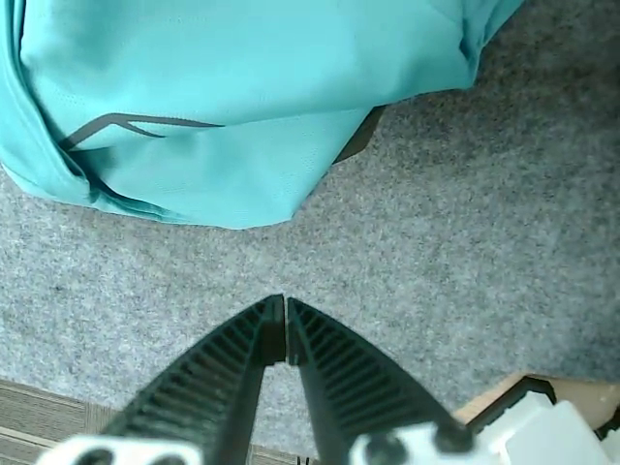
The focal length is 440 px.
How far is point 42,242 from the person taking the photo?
0.852ft

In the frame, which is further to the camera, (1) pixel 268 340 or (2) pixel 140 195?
(2) pixel 140 195

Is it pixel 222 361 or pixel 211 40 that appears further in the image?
pixel 211 40

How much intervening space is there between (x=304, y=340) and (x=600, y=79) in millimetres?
181

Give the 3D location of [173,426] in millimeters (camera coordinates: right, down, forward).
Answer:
(-24, 37, 83)

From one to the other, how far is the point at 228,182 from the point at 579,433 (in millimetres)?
186

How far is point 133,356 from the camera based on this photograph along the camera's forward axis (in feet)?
0.885

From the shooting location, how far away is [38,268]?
265mm

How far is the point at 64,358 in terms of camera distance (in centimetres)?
27.8

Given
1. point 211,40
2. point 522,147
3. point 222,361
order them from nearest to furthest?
point 222,361
point 211,40
point 522,147

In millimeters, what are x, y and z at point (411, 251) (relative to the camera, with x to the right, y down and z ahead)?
(57, 12, 227)

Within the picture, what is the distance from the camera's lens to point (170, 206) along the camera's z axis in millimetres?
215

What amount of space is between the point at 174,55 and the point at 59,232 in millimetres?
154

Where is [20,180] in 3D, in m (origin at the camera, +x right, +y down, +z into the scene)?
(-0.136, -0.023, 0.214)

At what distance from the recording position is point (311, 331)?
119mm

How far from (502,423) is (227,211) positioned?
0.183 m

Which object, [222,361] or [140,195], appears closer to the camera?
[222,361]

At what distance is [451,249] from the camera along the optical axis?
0.223 meters

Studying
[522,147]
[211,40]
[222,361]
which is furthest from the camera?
[522,147]

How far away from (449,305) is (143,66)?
18.1 centimetres

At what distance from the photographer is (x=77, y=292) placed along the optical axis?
0.868 ft

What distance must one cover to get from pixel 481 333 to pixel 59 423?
1.099m

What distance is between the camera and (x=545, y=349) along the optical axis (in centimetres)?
22.8
